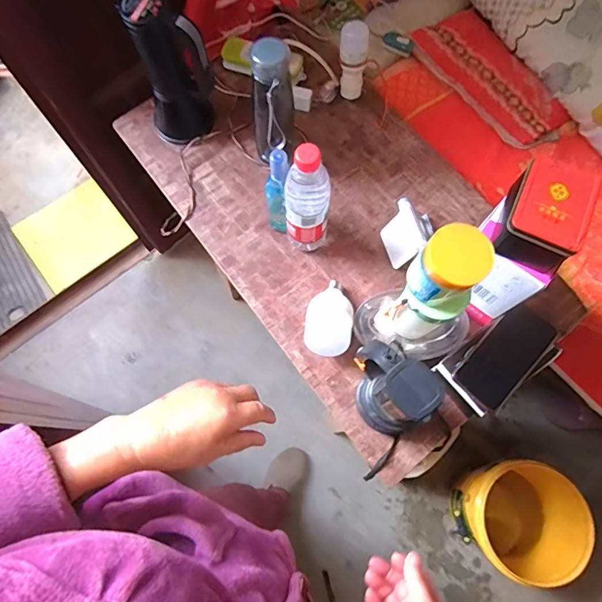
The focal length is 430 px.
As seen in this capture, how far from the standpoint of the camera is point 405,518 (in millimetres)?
1202

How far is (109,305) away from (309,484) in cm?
83.3

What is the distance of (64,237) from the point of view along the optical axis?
159.3 centimetres

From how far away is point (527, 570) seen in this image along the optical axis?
3.337 feet

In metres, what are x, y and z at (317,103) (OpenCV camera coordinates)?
(0.031, -0.364, 0.784)

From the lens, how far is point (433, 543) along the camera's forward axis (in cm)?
118.0

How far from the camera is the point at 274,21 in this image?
822mm

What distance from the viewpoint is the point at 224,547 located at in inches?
15.72

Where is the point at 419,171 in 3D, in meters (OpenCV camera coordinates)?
(0.209, -0.230, 0.755)

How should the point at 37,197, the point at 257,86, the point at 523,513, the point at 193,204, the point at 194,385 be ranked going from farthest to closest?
the point at 37,197, the point at 523,513, the point at 193,204, the point at 257,86, the point at 194,385

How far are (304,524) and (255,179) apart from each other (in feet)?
3.139

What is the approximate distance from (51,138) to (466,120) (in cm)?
140.8

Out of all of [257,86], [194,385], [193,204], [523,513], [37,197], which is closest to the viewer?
[194,385]

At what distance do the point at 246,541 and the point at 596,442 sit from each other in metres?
1.196

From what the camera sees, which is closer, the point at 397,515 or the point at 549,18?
the point at 549,18

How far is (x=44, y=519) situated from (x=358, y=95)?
748mm

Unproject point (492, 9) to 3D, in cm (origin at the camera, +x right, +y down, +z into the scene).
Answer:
(39.8, -60.7, 88.7)

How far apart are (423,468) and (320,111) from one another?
824 mm

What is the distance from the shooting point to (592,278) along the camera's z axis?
0.814m

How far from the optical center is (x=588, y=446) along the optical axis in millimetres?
1219

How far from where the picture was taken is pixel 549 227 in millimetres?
462

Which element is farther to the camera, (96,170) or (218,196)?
(96,170)

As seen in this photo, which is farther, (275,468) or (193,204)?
(275,468)
